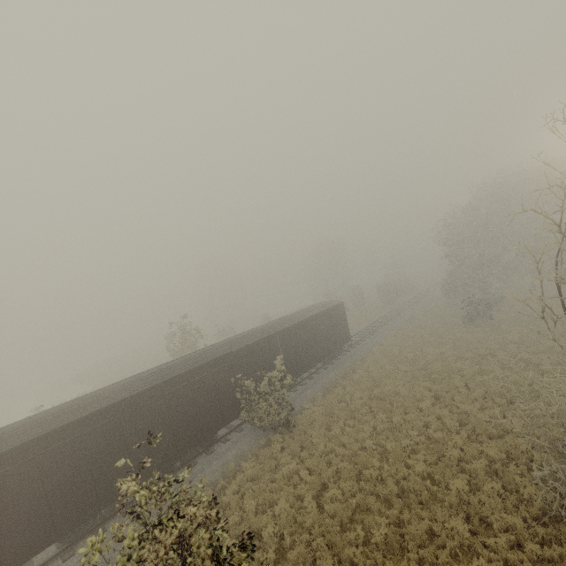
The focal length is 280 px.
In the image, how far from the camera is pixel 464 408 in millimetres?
14664

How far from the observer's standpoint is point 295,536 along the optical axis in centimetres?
977

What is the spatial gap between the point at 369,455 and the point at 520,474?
18.2 ft

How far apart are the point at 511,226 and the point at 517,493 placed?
32.6 metres

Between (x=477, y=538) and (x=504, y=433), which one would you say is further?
(x=504, y=433)

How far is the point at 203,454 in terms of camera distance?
1502 cm

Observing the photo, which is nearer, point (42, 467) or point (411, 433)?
point (42, 467)

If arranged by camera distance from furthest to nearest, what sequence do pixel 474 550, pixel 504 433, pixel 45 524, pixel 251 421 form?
pixel 251 421 → pixel 504 433 → pixel 45 524 → pixel 474 550

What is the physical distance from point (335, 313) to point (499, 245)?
2299 cm

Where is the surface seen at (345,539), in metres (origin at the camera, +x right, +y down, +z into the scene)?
(2.01, 8.29, 9.13)

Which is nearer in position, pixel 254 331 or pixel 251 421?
pixel 251 421

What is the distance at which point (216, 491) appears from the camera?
41.9 ft

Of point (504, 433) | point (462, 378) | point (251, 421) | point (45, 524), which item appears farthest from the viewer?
point (462, 378)

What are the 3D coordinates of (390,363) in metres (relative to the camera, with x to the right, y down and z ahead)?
(8.48, 6.32, 22.34)

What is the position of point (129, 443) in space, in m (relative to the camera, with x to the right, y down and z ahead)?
(-6.37, 6.66, 11.75)

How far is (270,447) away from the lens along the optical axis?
1512 centimetres

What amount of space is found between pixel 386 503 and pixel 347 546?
2.48m

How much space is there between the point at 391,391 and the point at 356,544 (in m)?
10.1

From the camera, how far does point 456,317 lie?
31.2 metres

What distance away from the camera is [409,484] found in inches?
404
